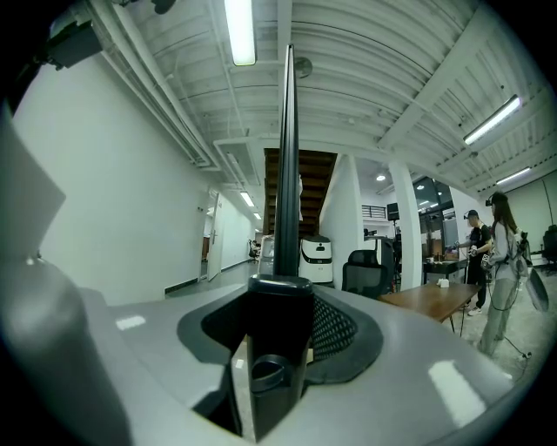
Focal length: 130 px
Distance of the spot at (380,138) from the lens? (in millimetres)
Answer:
1609 millimetres.
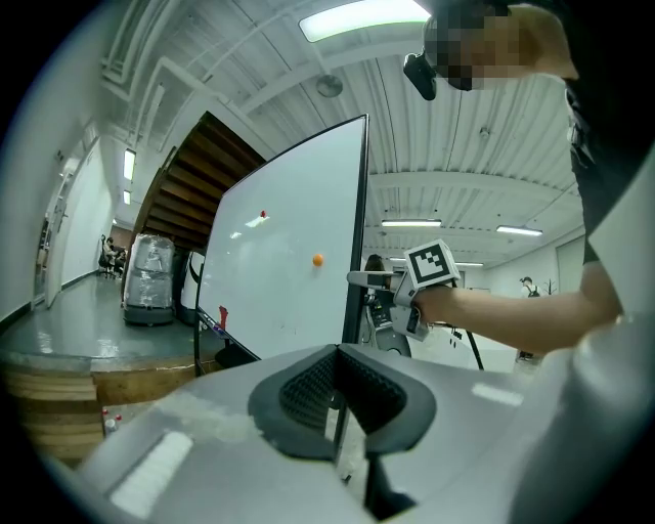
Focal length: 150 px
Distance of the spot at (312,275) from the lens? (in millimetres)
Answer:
387 millimetres.
